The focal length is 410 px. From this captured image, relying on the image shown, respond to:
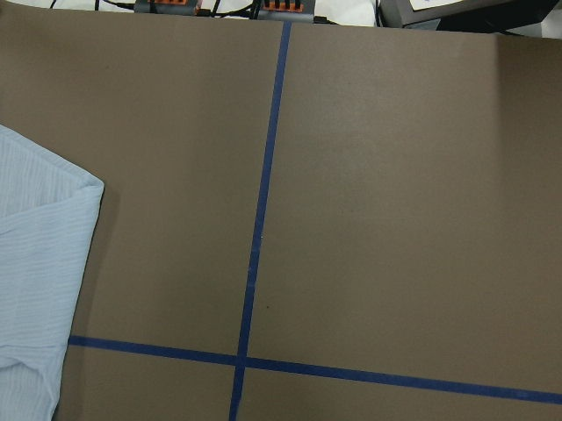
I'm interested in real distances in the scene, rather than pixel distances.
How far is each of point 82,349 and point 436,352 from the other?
368 mm

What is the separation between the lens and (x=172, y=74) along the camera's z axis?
1.627 ft

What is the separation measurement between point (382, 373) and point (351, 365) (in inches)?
1.23

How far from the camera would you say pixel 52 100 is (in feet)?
1.633

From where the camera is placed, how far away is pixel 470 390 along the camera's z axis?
401 mm

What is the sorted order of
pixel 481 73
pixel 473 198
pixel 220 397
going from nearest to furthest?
pixel 220 397, pixel 473 198, pixel 481 73

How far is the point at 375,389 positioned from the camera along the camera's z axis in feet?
1.331

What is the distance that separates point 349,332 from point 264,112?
265 millimetres

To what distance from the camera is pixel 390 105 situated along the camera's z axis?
47.1cm

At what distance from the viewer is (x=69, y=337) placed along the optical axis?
43.3 centimetres

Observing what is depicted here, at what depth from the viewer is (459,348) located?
1.344 ft

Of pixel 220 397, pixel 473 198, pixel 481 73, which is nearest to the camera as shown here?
pixel 220 397

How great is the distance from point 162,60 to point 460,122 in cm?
36.4

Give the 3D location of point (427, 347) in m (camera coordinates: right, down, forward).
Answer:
(0.147, 0.141, 0.411)

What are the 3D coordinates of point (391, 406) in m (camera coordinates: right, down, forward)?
(0.108, 0.196, 0.401)

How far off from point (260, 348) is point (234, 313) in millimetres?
45

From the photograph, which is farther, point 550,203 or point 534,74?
point 534,74

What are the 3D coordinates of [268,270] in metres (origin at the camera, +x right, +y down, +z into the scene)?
(-0.015, 0.066, 0.438)

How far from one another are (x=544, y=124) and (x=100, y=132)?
514mm

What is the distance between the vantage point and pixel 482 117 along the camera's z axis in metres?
0.462

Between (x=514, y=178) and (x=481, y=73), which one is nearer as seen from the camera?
(x=514, y=178)

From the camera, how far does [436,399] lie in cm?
40.0
